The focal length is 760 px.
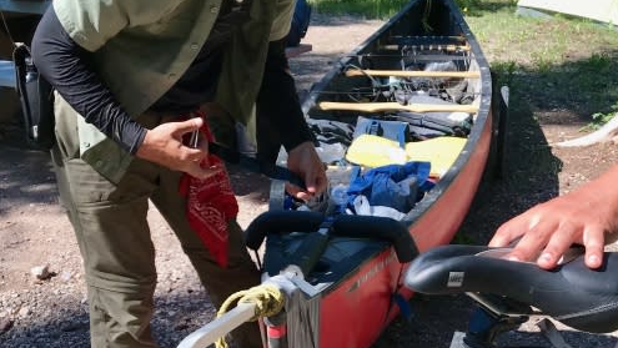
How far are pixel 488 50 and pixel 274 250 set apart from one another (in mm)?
8574

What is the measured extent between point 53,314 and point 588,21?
10.3 metres

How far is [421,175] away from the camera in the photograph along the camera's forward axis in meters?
4.25

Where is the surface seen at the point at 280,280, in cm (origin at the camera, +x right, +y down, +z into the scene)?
(-10, 36, 255)

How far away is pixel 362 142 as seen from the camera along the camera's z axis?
501cm

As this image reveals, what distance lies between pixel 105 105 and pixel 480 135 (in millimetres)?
2947

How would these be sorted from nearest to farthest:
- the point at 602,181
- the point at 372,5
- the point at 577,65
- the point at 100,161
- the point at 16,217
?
the point at 602,181, the point at 100,161, the point at 16,217, the point at 577,65, the point at 372,5

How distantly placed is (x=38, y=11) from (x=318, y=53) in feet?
17.6

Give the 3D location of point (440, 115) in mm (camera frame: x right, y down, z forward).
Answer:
(1024, -458, 5870)

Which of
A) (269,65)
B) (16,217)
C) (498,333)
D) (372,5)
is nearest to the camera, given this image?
(498,333)

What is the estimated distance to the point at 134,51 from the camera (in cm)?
243

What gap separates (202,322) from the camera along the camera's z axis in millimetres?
4116

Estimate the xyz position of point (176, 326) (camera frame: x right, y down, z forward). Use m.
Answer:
(-0.71, 0.82, 4.10)

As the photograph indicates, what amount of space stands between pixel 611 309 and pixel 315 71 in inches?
366

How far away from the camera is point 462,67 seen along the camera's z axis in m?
7.44

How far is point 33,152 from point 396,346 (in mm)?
4242

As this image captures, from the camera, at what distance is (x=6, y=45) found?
24.4ft

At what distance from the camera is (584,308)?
115cm

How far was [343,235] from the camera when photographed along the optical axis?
3.18 meters

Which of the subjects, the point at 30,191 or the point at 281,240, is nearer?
the point at 281,240

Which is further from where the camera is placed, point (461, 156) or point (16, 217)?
point (16, 217)

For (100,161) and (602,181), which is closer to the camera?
(602,181)

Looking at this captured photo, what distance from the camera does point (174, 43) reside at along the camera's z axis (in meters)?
2.42
